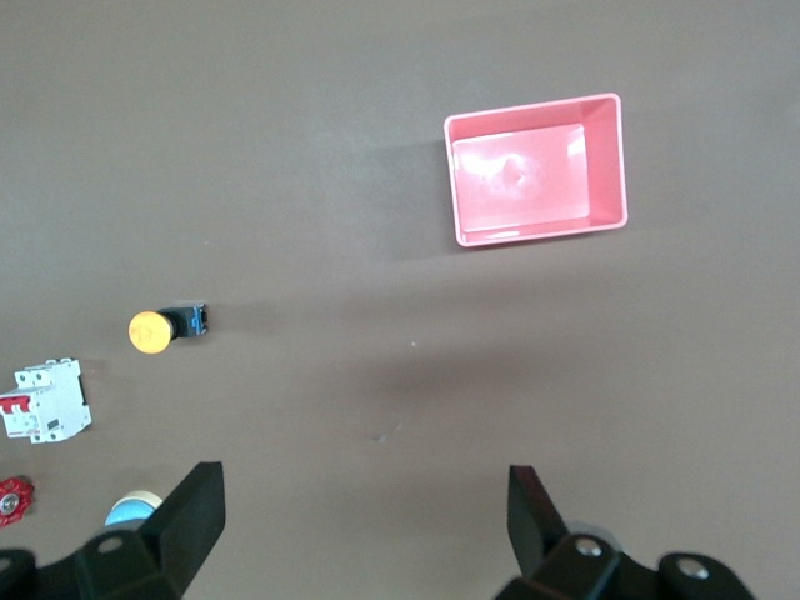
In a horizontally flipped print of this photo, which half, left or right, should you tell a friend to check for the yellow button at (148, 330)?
right

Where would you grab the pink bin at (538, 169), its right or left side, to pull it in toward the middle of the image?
left

